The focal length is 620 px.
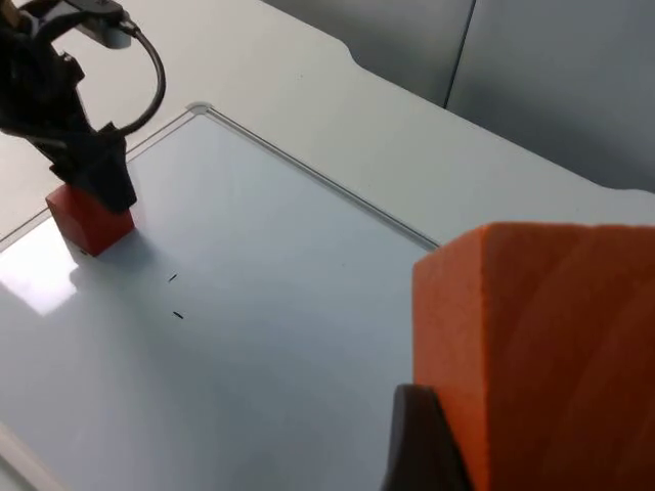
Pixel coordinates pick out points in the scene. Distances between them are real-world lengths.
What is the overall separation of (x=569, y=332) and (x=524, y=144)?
786 millimetres

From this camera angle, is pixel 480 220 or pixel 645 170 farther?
pixel 645 170

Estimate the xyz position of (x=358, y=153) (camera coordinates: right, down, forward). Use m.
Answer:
(0.037, -0.126, 0.715)

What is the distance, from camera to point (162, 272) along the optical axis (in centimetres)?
58.5

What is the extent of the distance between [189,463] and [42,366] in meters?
0.151

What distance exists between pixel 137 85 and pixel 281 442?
18.74 inches

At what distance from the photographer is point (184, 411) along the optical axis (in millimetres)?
505

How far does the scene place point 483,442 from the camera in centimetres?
8.4

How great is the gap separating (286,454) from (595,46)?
539mm

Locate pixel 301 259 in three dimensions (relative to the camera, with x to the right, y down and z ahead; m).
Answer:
(-0.024, -0.004, 0.609)

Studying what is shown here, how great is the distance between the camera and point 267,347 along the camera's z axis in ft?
1.793

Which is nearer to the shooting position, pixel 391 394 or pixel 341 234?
pixel 391 394

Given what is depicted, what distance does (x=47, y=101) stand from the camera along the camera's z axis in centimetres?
44.4

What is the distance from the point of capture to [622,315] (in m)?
0.085

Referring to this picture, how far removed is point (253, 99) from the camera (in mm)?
756

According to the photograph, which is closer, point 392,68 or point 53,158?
point 53,158

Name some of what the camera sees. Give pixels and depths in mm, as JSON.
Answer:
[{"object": "red cube", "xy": [90, 220], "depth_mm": 559}]

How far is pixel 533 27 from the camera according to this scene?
711 millimetres
